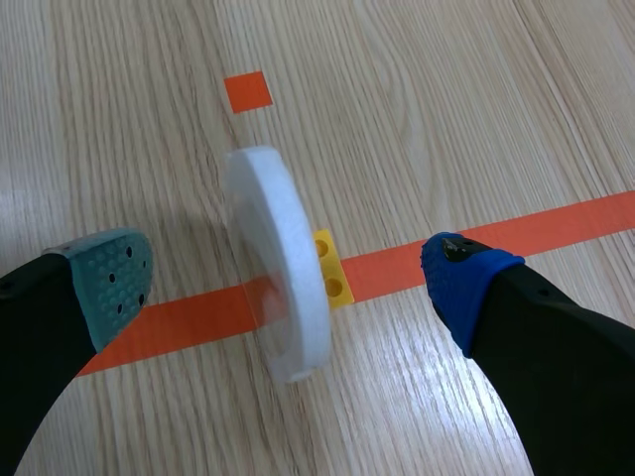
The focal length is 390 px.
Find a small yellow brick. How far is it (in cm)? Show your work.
Pixel: (332, 275)
Endpoints: (318, 230), (343, 304)
Span in pixels = √((343 − 318)² + (304 − 230)²) = 78 px
True span ≈ 3.1 cm
Depth = focal length × true span ÷ span in pixels = 390 × 3.1 ÷ 78 = 15.5 cm
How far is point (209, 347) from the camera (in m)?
0.16
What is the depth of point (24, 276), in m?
0.08
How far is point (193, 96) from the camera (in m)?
0.19
